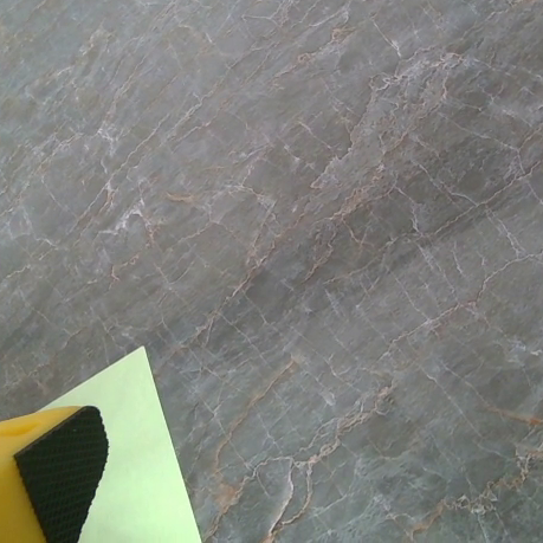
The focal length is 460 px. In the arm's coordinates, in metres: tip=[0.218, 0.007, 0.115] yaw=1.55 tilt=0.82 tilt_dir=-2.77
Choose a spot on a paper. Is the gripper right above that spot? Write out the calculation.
Paper: at (140, 504)
Where the gripper would land: (427, 410)
Offset right in the image ≈ -0.140 m
Offset up in the image ≈ -0.045 m
Image right, in the arm's axes = (cos(yaw), sin(yaw)) = (cos(1.55), sin(1.55)) = (0.021, 1.000)
Image up, in the arm's axes = (-sin(yaw), cos(yaw)) = (-1.000, 0.021)
Move = offset right · image right + offset up · image up = -0.140 · (0.021, 1.000) + (-0.045) · (-1.000, 0.021) = (0.042, -0.141) m
Goal = tip + move = (0.218, 0.007) + (0.042, -0.141) = (0.260, -0.134) m
Length of the move = √(0.042² + (-0.141)²) = 0.147 m
Lined up (within 0.02 m)? 0.147 ≥ 0.02, so no
